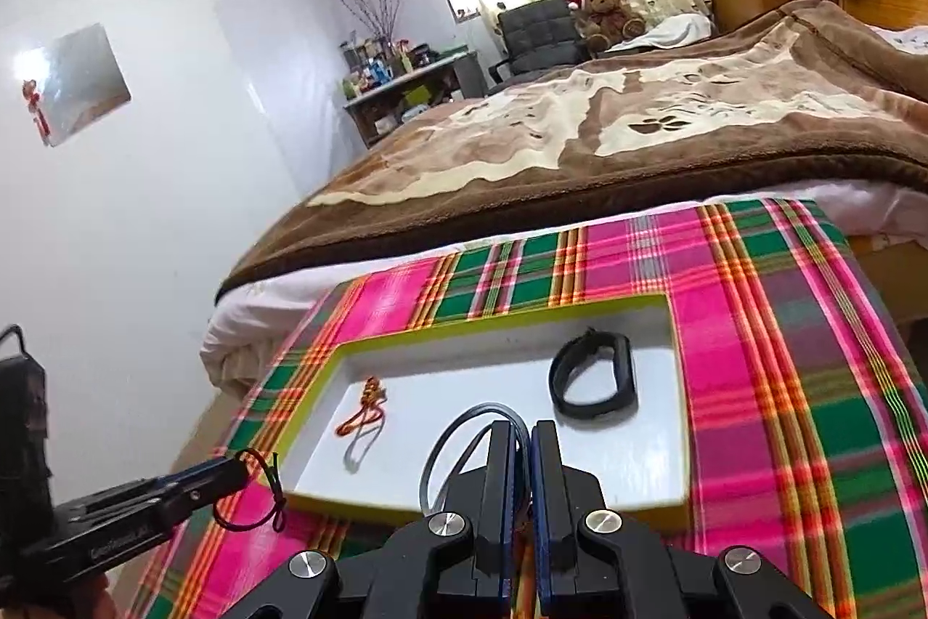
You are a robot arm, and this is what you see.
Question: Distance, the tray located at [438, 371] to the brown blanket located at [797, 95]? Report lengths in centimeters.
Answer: Roughly 97.9 cm.

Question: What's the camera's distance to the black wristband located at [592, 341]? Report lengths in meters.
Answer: Looks like 0.297 m.

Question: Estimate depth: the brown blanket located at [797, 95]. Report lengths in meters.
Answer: The brown blanket located at [797, 95] sits about 0.768 m away.

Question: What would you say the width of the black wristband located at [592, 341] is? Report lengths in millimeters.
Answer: 54 mm, roughly.

